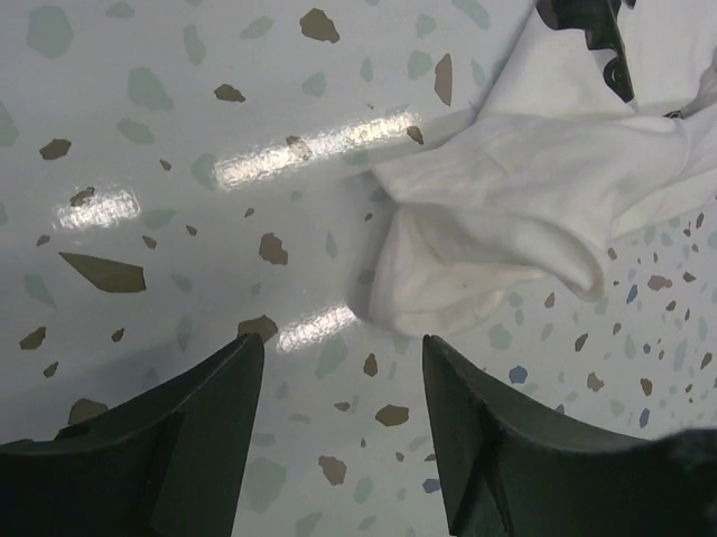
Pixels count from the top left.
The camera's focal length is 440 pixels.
Query: If you stretched a string from pixel [207, 226] straight to pixel [473, 497], how long would it be, in millimeters? Number only.
Result: 156
Query: Can you tell me which is farther away, pixel [207, 226] or pixel [483, 361]?
Result: pixel [483, 361]
Query: What distance is pixel [406, 86] from the camera at, in millimeters? Number only.
Result: 229
Query: I'd like the distance from the camera to pixel [44, 274]. (in millimeters) Number only.
Result: 168
Query: What's the depth to pixel [266, 239], in millimeters? Number only.
Result: 204
Query: Is pixel [473, 497] less than 160 mm from the camera? Answer yes or no.
Result: Yes.
